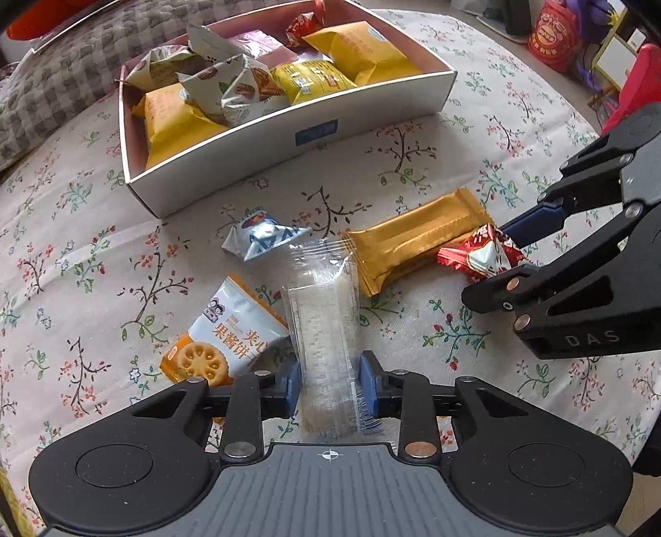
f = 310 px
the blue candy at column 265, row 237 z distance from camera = 155 mm
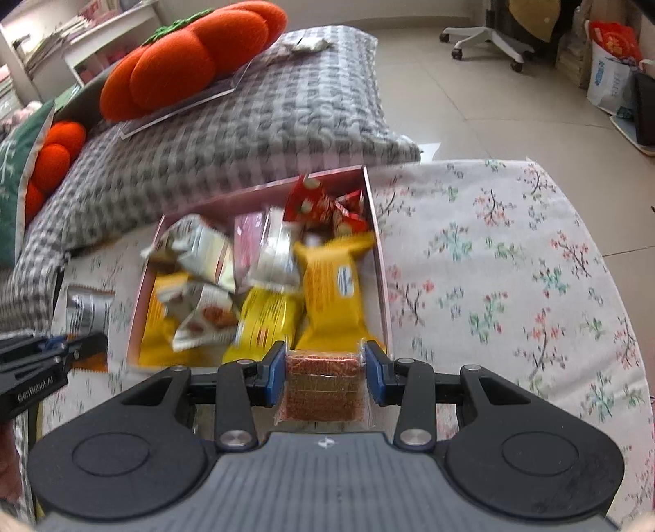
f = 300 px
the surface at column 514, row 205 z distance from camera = 293 mm
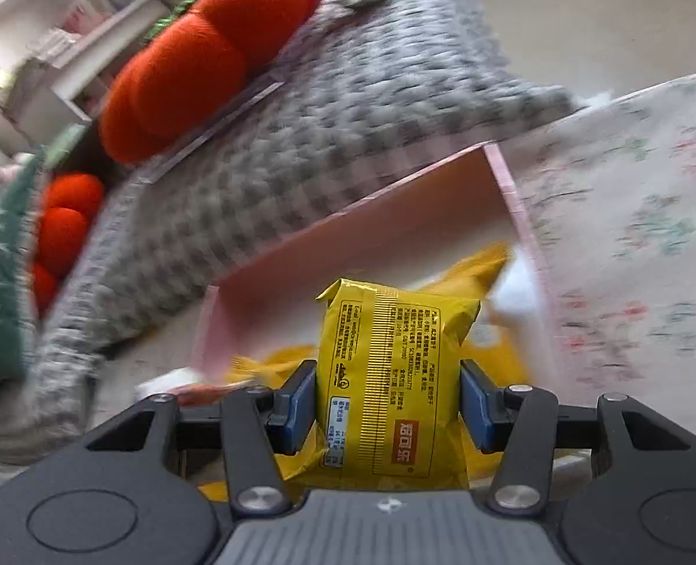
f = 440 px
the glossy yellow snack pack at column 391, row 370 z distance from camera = 121 mm
